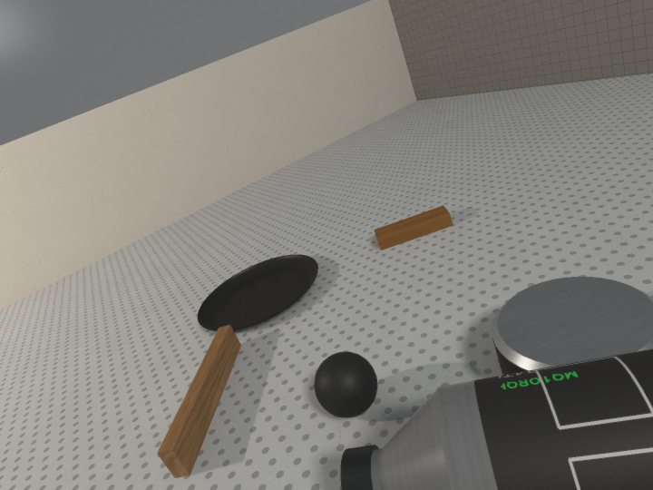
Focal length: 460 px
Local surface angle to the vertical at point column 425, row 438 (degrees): 54°
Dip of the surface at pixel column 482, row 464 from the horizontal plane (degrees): 36°
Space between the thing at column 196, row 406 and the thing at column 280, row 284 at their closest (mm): 12mm
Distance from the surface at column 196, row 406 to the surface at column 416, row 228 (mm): 271mm
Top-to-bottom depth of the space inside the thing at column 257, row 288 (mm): 8mm
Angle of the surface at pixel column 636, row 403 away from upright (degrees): 76°
